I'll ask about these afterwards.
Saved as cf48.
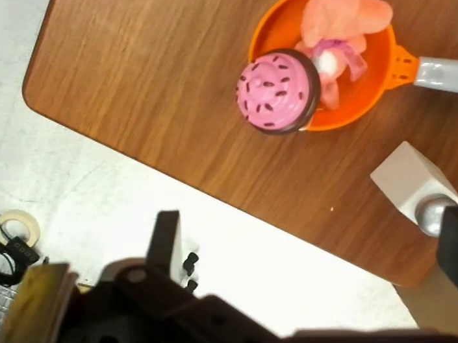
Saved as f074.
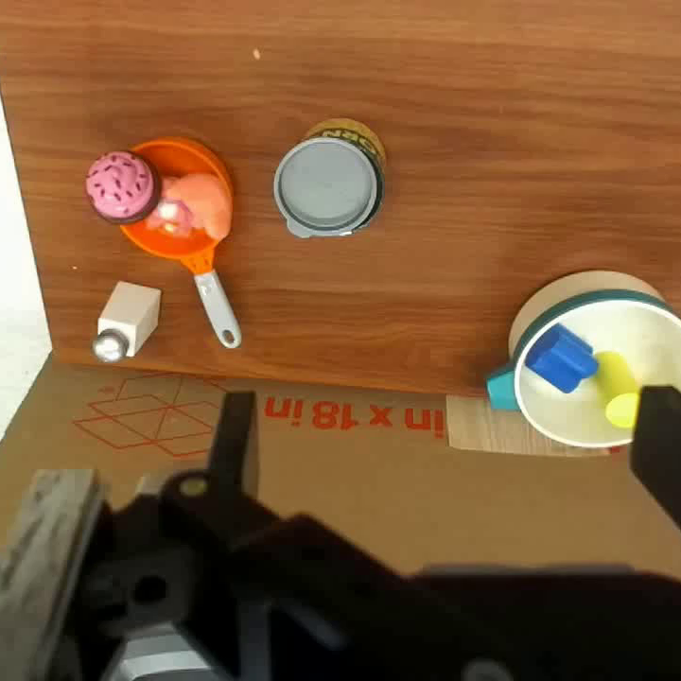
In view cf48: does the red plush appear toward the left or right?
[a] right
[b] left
[a] right
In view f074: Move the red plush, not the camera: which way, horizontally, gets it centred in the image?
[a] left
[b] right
[b] right
